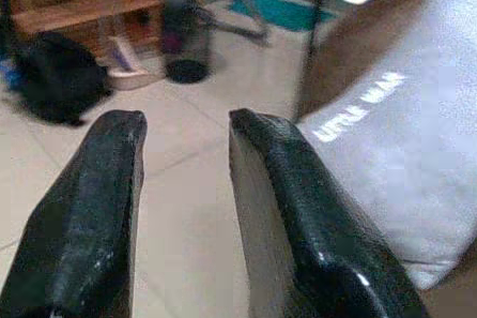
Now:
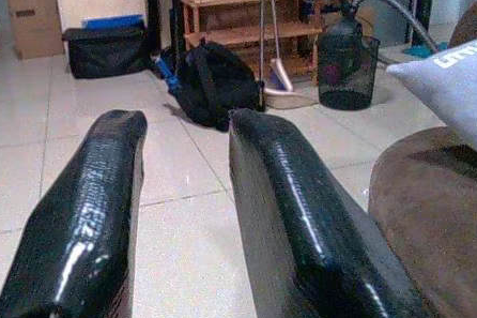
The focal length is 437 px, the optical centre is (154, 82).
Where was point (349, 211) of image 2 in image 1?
on the gripper
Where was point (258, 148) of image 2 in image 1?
on the gripper
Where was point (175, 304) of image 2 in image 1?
out of view
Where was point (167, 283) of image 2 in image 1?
out of view
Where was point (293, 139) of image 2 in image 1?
on the gripper
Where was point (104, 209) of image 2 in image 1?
on the gripper
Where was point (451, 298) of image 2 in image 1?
out of view
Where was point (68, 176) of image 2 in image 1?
on the gripper
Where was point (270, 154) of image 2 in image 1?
on the gripper
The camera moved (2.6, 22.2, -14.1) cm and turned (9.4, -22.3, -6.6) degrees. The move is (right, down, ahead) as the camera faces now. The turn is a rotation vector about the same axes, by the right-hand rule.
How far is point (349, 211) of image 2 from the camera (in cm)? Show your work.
In image 1: it moves with the camera, so can't triangulate
Depth by eye ~ 6.2 cm
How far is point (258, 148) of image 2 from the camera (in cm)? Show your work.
In image 1: it moves with the camera, so can't triangulate
Depth by eye ~ 7.8 cm
